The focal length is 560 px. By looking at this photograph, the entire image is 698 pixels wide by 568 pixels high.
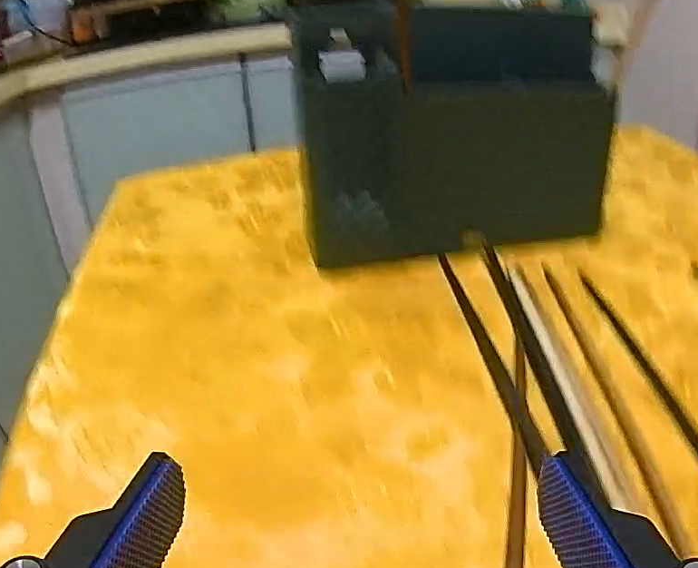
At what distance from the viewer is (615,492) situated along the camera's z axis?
18.9 centimetres

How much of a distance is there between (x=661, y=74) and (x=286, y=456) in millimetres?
987

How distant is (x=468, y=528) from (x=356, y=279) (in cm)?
18.9

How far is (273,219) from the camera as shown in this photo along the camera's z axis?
1.429ft

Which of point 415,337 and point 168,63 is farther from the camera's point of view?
point 168,63

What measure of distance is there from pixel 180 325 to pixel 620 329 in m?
0.251

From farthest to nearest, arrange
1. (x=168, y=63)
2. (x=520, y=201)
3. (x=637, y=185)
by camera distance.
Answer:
1. (x=168, y=63)
2. (x=637, y=185)
3. (x=520, y=201)

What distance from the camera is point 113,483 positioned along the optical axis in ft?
0.703

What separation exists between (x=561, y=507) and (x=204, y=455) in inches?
6.71

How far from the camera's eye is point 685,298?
12.13 inches

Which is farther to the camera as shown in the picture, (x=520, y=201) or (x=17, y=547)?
(x=520, y=201)

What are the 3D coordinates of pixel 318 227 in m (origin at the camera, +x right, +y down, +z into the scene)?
(-0.018, -0.035, 0.340)

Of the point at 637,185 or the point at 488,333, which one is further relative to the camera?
the point at 637,185

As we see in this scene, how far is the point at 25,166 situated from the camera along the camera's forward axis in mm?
931

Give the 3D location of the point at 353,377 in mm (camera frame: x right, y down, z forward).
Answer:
(2, 45, 269)

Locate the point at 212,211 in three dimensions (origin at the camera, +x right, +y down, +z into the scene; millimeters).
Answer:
(-114, -61, 458)

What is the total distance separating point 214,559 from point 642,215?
40.5 centimetres

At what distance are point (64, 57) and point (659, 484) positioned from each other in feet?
3.990

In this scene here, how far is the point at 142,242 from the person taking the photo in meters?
0.417

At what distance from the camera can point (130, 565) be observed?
81 mm

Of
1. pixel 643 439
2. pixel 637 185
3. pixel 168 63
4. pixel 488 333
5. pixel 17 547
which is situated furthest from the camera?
pixel 168 63

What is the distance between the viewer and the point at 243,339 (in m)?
0.301

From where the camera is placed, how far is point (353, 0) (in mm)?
1168
